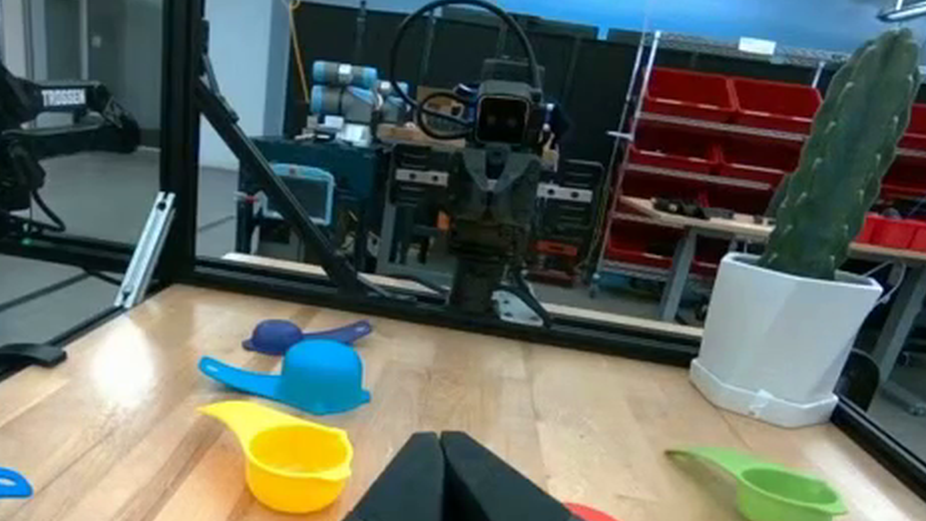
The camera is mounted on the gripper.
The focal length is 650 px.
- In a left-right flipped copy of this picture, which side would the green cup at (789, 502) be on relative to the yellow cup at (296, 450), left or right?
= left
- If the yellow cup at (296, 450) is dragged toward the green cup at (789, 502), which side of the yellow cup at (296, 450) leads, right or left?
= right
